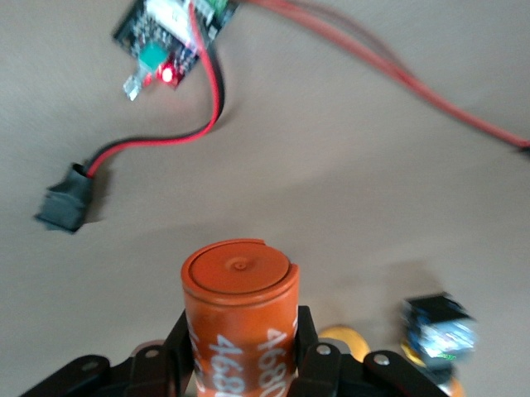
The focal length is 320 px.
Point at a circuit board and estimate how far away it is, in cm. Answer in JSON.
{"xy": [171, 34], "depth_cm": 14.5}
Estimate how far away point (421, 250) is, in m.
0.218
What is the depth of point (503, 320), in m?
0.255
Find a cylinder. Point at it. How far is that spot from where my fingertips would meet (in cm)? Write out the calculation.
Where the fingertips would meet: pixel (247, 323), depth ≈ 16.4 cm
Cylinder: pixel (240, 319), depth ≈ 10.3 cm
Ahead = object depth - fingertip depth = 10.3 - 16.4 = -6.1 cm
Right of the fingertips ≈ 0.2 cm
Down from the fingertips ≈ -2.4 cm
Distance = √(ahead² + right² + down²) = √((-6.1)² + 0.2² + (-2.4)²) = 6.6 cm
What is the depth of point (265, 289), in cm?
10.7
